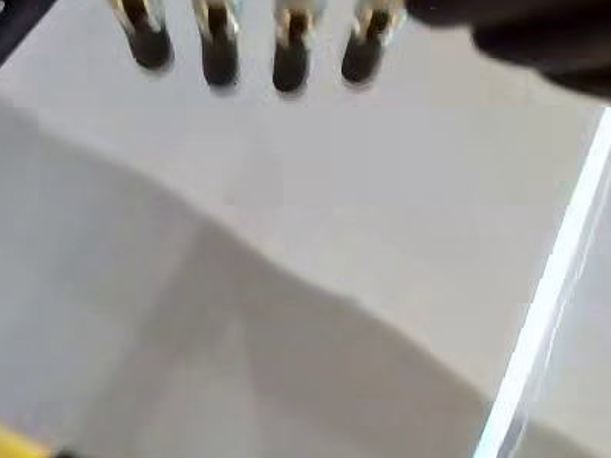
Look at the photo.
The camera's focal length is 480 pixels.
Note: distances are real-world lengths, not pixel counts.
The spot at pixel (140, 342) and the spot at pixel (424, 195) are 45.3 cm apart.
The spot at pixel (420, 134) and the spot at pixel (386, 282) are 23.4 cm apart.
The spot at pixel (510, 189) and the spot at pixel (187, 245) are 49.6 cm apart.
From the camera's viewpoint, the closer of the spot at pixel (424, 195) and the spot at pixel (140, 342) is the spot at pixel (140, 342).
The spot at pixel (510, 189) lies at roughly 77.5 cm from the camera.
